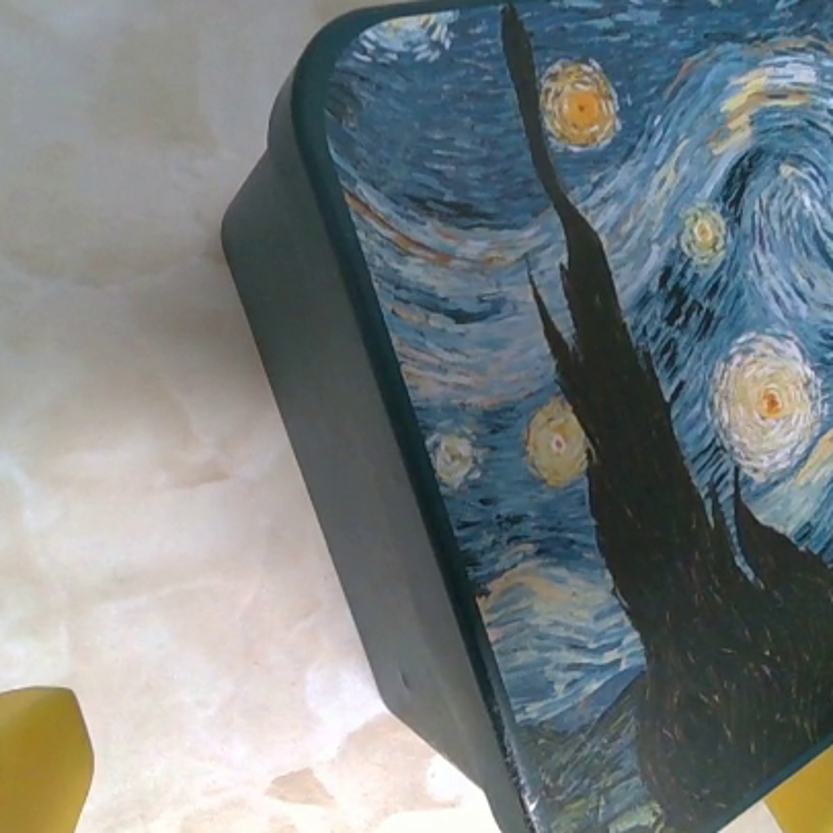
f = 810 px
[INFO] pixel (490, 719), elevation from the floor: 0.074 m.
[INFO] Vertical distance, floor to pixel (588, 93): 0.076 m.
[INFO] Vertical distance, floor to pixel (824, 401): 0.076 m.
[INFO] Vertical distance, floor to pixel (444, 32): 0.076 m.
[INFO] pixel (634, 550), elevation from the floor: 0.075 m.
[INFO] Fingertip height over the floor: 0.088 m.
